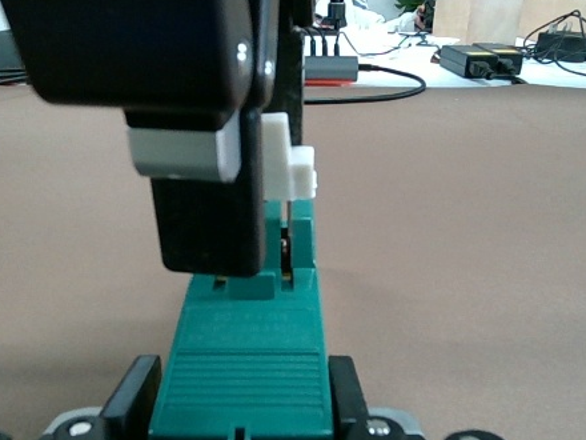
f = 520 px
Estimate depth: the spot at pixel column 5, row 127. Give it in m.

0.447 meters

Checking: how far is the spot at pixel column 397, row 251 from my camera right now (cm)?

25.3 centimeters

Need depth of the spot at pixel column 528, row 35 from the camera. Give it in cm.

92.6 centimeters

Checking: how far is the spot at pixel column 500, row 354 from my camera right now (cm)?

18.6 centimeters

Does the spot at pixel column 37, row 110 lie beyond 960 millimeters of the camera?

No

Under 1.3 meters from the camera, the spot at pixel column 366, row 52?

Yes

